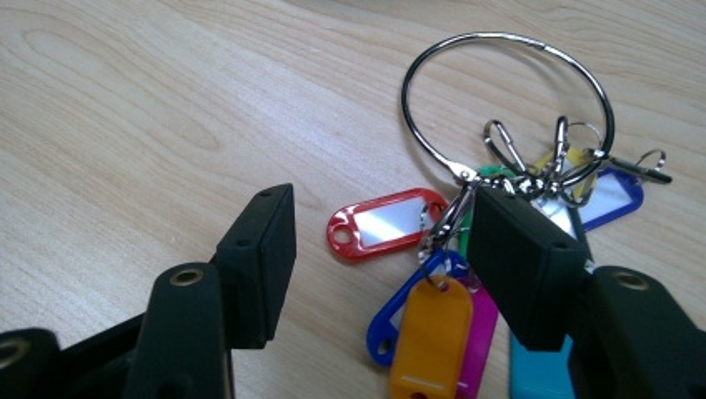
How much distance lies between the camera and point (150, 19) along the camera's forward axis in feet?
0.542

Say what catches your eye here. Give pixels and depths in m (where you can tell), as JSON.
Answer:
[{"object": "red tag", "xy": [383, 221], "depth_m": 0.138}, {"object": "orange tag", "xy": [428, 333], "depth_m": 0.117}, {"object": "large metal key ring", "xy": [502, 34]}]

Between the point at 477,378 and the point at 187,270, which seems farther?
the point at 477,378

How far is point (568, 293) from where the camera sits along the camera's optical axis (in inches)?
2.82

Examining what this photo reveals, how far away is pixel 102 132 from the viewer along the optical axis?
0.145 metres

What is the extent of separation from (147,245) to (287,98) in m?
0.081

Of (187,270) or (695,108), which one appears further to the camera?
(695,108)

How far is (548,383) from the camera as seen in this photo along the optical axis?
0.388 ft

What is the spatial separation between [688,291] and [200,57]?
0.227 metres

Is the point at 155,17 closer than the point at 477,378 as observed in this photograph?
No

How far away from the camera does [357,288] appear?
13.3 centimetres

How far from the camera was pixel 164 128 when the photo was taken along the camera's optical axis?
14.8 centimetres

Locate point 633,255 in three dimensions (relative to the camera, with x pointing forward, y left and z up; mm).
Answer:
(148, -116, -23)

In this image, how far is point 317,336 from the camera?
0.416ft

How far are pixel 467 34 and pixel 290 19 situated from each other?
0.086 meters

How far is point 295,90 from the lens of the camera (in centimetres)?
15.9

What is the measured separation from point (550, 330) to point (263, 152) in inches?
4.59

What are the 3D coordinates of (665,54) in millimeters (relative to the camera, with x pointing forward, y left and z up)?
(186, -162, 75)
